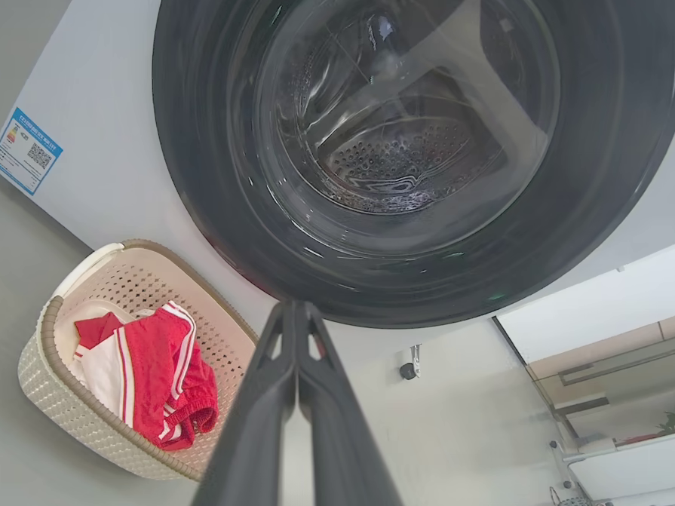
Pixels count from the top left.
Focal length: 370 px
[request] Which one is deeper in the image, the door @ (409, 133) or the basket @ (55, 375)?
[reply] Of the two, the basket @ (55, 375) and the door @ (409, 133), the farther is the door.
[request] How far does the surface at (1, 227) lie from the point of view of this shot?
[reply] Measured from the camera, the surface at (1, 227) is 0.408 meters away.
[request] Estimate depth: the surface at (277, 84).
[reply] The range from the camera to the surface at (277, 84) is 0.364 meters.
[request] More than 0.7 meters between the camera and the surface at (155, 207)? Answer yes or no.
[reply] no
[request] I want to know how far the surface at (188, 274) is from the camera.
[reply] In this image, the depth of the surface at (188, 274) is roughly 0.469 meters.
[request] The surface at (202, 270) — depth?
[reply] In camera coordinates, the surface at (202, 270) has a depth of 0.480 meters.
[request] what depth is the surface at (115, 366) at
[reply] The surface at (115, 366) lies at roughly 0.381 meters from the camera.
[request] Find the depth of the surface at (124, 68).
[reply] Along the camera's viewing axis, the surface at (124, 68) is 0.336 meters out.
